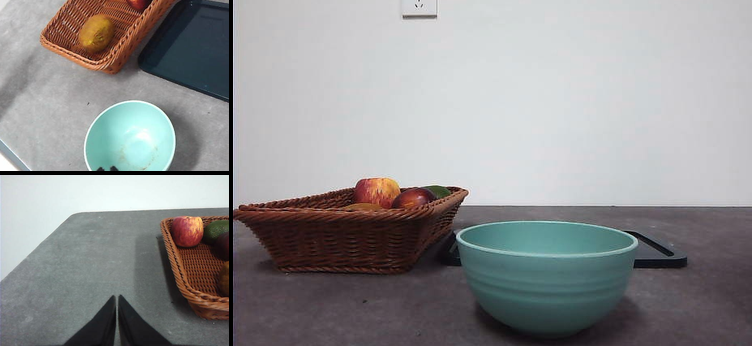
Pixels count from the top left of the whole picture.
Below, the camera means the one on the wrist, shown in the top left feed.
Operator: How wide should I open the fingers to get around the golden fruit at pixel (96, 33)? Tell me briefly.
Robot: Roughly 5.6 centimeters.
